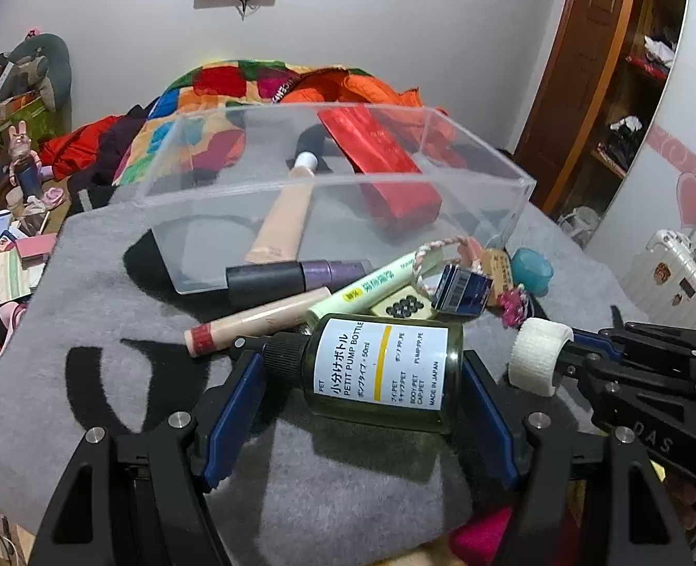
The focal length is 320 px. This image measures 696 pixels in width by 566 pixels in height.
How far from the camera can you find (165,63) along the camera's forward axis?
1.160m

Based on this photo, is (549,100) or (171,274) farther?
(549,100)

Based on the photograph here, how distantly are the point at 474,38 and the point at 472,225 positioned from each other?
2071mm

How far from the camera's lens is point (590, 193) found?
124.5cm

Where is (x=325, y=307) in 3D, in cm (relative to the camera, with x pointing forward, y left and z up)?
(15.5, 1.1, -1.2)

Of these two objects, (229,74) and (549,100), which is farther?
(549,100)

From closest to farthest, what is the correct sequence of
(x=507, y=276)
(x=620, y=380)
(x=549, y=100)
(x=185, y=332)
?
1. (x=620, y=380)
2. (x=185, y=332)
3. (x=507, y=276)
4. (x=549, y=100)

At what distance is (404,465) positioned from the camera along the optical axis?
12.5cm

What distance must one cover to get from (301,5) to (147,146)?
1.287 m

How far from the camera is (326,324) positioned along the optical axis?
0.361ft

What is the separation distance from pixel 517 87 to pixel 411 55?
917 mm

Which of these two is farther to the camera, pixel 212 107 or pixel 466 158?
pixel 212 107

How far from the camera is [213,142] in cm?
25.6

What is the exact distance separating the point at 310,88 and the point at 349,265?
52.9 cm

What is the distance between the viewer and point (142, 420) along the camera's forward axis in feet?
0.400

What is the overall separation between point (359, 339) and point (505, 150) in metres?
2.703

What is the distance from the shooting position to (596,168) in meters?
1.123

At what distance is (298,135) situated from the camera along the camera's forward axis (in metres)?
0.280

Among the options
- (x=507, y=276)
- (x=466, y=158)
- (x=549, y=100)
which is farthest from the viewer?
(x=549, y=100)

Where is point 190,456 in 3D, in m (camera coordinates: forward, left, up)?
(0.063, 0.039, -0.043)

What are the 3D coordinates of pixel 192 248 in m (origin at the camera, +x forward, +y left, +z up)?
(0.163, 0.087, 0.019)

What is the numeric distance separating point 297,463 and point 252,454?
0.020 metres

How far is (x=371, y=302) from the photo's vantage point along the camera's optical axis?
171mm
